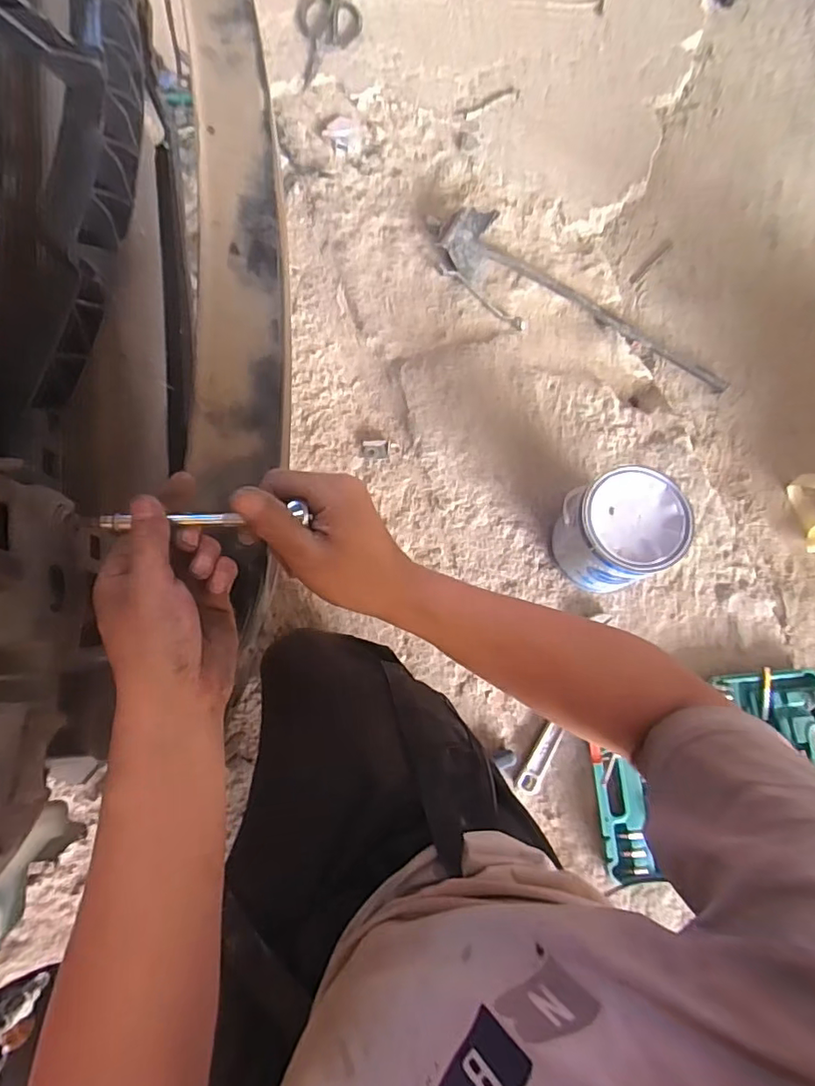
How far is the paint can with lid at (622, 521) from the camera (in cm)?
82.4
